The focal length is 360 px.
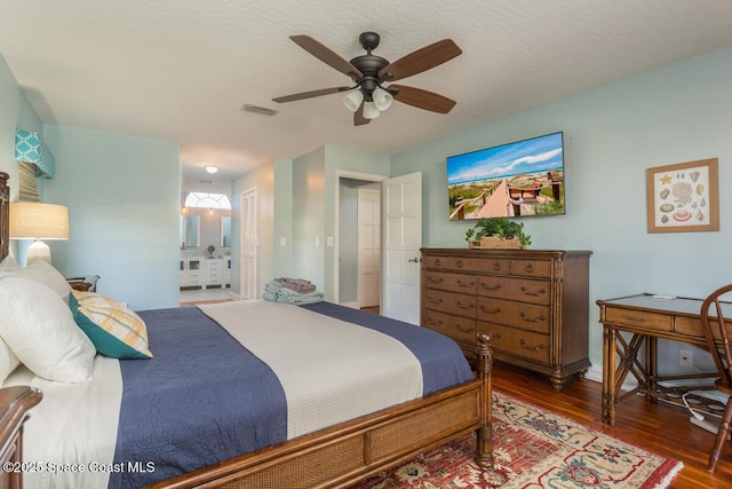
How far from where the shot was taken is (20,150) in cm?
286

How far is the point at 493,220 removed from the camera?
3.40 metres

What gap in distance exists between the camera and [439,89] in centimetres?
296

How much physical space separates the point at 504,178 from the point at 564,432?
2.24m

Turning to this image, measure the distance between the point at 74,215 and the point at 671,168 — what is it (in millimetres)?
5695

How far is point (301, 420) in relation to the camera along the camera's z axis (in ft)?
4.19

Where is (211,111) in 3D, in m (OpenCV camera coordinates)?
(-1.51, -1.29, 3.48)

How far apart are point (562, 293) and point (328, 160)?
10.3 feet

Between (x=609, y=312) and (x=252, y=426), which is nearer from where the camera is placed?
(x=252, y=426)

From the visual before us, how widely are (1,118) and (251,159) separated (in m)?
3.19

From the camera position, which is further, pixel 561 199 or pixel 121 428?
pixel 561 199

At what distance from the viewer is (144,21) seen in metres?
2.06

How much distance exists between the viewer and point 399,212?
4688mm

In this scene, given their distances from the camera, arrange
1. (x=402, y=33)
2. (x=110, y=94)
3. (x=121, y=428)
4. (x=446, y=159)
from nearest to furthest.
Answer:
(x=121, y=428)
(x=402, y=33)
(x=110, y=94)
(x=446, y=159)

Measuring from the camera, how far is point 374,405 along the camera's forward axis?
1464mm

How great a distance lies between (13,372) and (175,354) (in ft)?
1.66

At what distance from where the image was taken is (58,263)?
3.97 metres

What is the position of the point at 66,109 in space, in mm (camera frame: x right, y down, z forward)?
(-2866, -1293, 3426)

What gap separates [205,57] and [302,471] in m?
2.57

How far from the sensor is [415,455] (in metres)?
1.55

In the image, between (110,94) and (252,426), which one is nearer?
(252,426)

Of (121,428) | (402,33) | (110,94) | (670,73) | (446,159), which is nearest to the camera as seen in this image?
(121,428)

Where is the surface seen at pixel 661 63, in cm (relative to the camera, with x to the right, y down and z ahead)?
(212, -130, 256)
